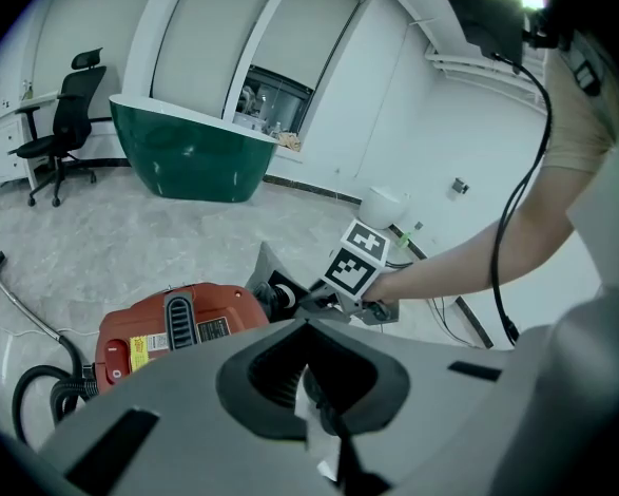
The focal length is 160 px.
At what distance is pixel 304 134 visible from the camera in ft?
5.029

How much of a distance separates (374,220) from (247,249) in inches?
62.83

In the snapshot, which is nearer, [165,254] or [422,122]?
[165,254]

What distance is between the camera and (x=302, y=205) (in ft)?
5.274

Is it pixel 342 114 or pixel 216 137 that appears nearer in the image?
pixel 216 137

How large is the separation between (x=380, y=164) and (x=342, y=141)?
752 millimetres

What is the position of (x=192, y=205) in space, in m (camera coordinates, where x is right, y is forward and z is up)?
(-0.809, 0.929, 0.294)

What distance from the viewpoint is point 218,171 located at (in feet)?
2.901

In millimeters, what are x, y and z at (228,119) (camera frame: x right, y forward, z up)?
(-738, 1121, 1182)

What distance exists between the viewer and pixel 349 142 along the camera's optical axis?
1.725 meters

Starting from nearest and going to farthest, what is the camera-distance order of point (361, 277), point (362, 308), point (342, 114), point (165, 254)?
point (361, 277) < point (362, 308) < point (165, 254) < point (342, 114)

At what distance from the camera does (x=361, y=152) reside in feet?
6.124

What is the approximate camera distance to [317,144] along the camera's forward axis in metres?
1.620

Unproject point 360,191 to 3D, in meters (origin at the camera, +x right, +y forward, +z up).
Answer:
(0.782, 2.322, 0.864)

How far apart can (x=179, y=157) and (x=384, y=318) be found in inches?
46.73

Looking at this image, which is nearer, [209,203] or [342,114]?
[209,203]

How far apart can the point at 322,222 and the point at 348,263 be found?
1.325m

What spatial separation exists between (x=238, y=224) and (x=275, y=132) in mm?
1122

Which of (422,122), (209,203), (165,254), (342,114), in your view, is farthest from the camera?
(422,122)

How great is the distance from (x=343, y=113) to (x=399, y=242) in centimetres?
168.2

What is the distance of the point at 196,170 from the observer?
0.807 meters

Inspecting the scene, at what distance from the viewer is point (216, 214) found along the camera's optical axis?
3.177 ft

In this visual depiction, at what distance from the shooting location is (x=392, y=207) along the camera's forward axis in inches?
70.01
